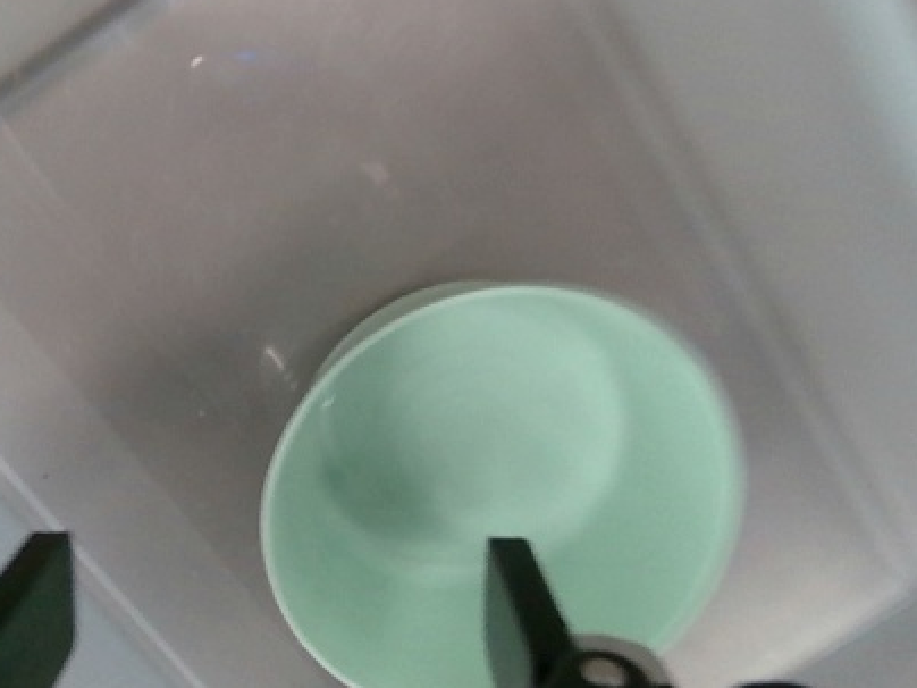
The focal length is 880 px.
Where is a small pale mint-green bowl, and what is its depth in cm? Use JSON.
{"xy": [477, 412], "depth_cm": 26.0}
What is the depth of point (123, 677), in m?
0.268
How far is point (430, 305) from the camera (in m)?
0.239
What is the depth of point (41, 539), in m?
0.149
